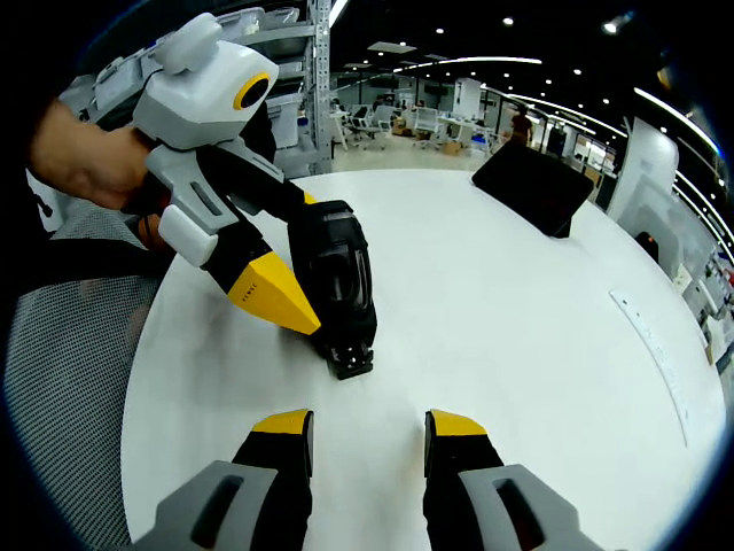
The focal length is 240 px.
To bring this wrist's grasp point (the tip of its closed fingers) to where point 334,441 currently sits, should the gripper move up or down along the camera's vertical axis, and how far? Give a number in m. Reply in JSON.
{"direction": "down", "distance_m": 0.026}

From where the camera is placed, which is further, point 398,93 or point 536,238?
point 398,93

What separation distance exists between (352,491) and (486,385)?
11.3 cm

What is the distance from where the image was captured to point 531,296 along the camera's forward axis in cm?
21.2

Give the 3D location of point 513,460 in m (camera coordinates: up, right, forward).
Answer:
(-0.109, 0.093, 0.108)

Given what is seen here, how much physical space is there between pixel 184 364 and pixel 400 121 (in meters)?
4.925

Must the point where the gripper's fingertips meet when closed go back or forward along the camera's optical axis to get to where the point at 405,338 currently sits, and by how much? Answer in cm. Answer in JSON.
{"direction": "forward", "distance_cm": 5.2}

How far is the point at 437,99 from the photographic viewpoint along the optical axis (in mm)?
4079

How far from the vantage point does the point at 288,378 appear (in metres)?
0.151

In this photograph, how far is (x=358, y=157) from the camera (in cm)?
294.5

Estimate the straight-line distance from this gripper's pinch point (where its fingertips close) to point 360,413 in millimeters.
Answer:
20

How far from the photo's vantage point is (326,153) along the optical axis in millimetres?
843

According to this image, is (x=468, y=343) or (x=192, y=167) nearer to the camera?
(x=192, y=167)

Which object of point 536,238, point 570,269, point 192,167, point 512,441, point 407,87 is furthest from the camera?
point 407,87

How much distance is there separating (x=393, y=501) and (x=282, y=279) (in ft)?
0.436

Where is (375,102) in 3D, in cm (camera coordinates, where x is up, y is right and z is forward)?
(413.3, 13.4, 413.6)

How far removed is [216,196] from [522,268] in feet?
0.976

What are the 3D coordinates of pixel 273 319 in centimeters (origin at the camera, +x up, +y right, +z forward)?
(-1.3, -4.5, 10.7)

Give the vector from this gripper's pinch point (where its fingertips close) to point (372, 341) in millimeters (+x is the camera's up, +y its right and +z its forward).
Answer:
(29, -2, 34)

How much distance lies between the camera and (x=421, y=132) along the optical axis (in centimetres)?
362.4

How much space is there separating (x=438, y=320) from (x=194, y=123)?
21.2cm

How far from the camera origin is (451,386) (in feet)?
0.493

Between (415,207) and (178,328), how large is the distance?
0.332 metres

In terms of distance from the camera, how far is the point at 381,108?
3441 millimetres

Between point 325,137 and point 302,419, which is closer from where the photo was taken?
point 302,419

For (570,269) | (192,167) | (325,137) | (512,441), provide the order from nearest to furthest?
(192,167), (512,441), (570,269), (325,137)

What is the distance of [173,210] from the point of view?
74 mm
